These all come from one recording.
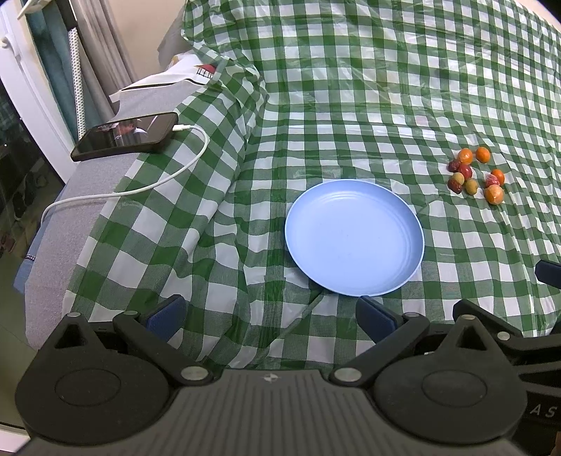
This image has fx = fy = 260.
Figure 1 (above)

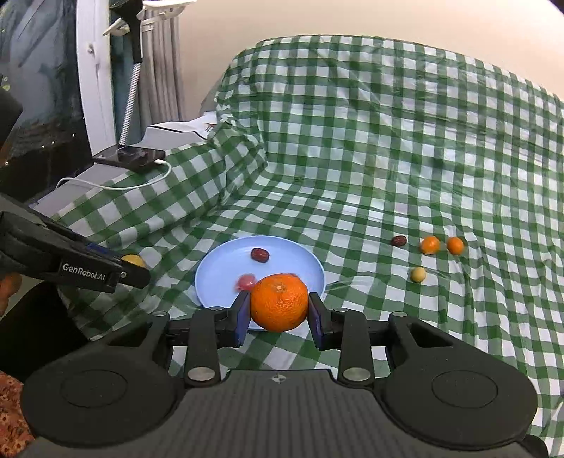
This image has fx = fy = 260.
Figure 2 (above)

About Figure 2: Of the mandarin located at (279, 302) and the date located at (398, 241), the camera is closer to the mandarin.
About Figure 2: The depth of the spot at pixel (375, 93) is 57.6 cm.
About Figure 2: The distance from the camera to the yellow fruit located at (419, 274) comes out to 40.0 cm.
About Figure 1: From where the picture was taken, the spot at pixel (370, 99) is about 52.3 cm away.
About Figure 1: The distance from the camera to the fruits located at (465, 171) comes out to 39.0 cm.
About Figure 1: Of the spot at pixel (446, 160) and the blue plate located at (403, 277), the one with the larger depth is the spot at pixel (446, 160).
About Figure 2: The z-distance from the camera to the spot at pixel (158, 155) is 43.6 cm.
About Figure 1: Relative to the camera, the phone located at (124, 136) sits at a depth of 28.8 cm.
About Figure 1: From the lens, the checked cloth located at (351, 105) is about 53.8 cm away.
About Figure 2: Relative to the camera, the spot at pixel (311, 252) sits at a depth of 47.7 cm.
